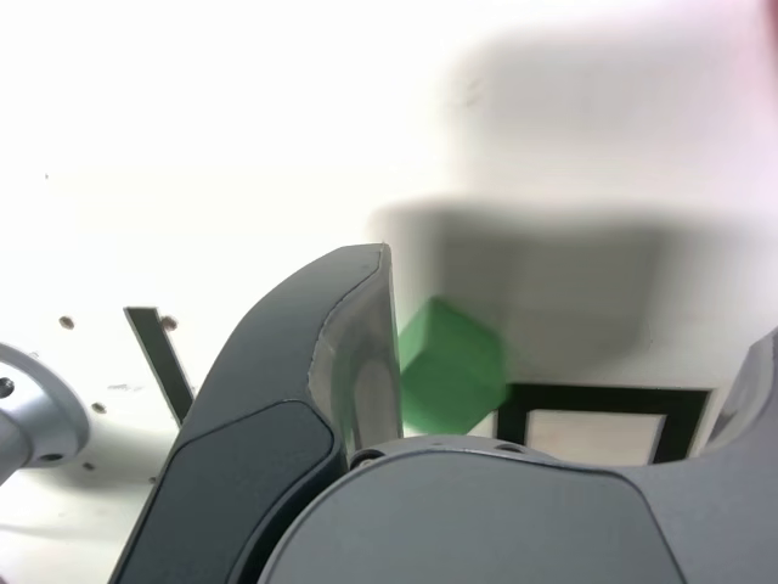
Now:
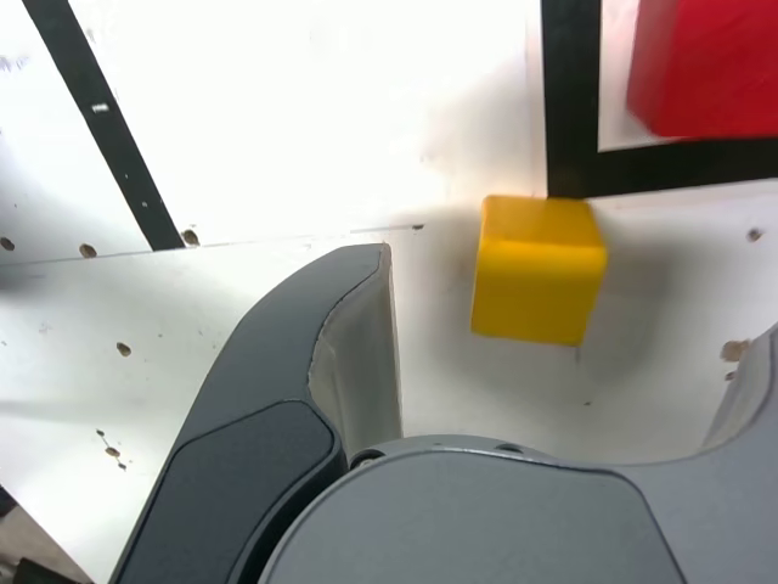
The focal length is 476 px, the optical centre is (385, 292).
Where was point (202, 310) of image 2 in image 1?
hidden
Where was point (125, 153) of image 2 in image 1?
hidden
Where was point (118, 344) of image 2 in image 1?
hidden
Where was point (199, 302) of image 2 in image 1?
hidden
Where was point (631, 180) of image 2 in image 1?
hidden
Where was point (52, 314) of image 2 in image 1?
[112, 506]
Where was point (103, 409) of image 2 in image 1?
hidden
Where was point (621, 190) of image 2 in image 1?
hidden
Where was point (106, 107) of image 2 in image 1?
hidden
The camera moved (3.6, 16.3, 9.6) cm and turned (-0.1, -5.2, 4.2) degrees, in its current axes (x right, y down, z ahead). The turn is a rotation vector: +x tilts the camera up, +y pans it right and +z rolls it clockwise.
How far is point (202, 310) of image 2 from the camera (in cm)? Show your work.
Same point in image 1: hidden, so can't triangulate
Estimated depth ~ 25.3 cm
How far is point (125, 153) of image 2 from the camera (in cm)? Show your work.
Same point in image 1: hidden, so can't triangulate
Estimated depth ~ 21.1 cm
